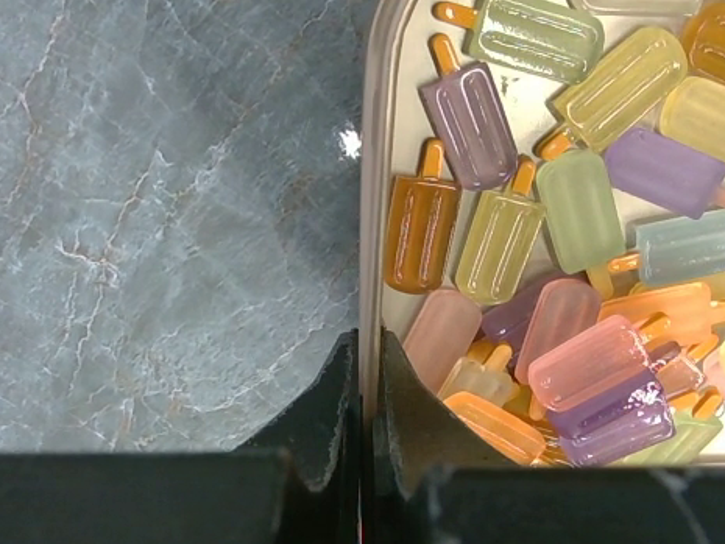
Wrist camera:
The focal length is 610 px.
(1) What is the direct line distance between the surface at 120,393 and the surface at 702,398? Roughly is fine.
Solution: 19 cm
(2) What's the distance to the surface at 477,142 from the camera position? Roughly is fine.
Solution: 16 cm
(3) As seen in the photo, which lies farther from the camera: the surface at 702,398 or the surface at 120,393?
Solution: the surface at 120,393
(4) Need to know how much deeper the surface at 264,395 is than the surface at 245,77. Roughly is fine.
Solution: 4 cm
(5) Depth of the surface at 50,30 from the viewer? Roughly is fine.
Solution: 18 cm
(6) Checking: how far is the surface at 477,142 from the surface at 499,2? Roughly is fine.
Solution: 4 cm
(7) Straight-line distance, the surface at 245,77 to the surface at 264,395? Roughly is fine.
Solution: 11 cm
